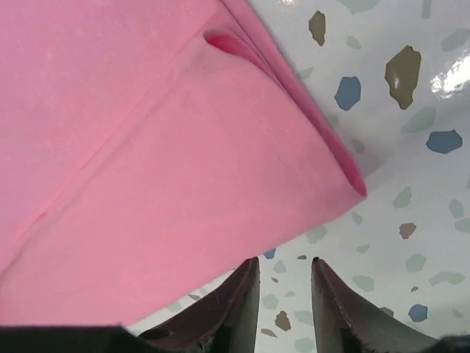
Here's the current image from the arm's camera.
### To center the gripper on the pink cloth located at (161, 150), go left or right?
left

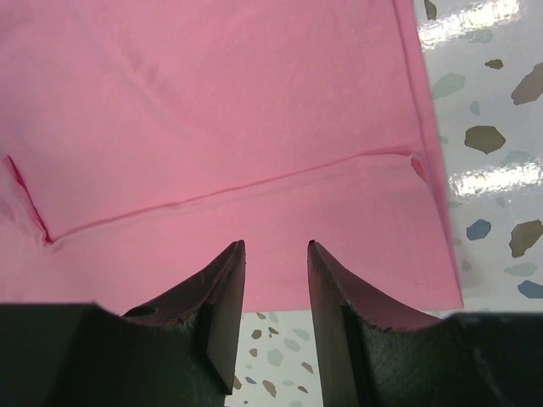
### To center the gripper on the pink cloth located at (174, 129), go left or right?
left

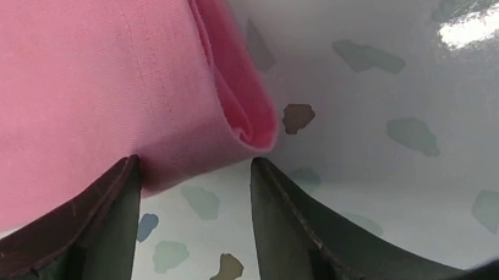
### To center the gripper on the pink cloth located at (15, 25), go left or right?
left

